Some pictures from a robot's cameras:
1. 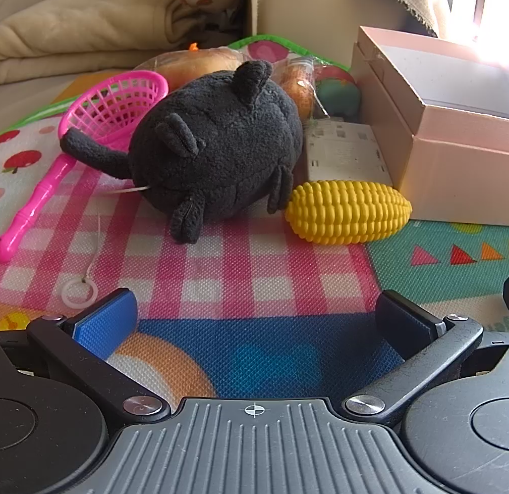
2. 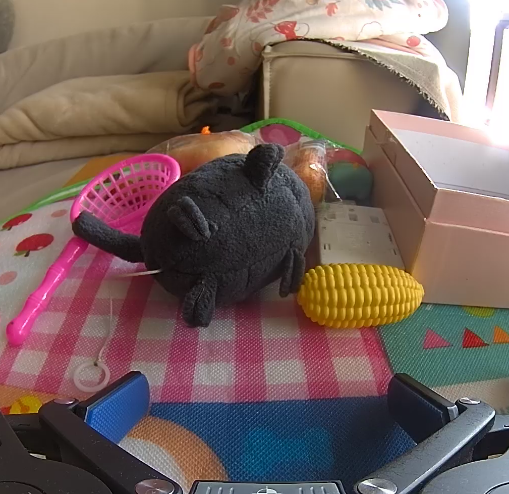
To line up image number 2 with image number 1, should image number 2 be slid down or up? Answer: up
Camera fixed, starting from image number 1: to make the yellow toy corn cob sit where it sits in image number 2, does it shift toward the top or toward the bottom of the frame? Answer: toward the bottom
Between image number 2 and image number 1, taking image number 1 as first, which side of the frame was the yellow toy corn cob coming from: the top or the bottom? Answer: the top
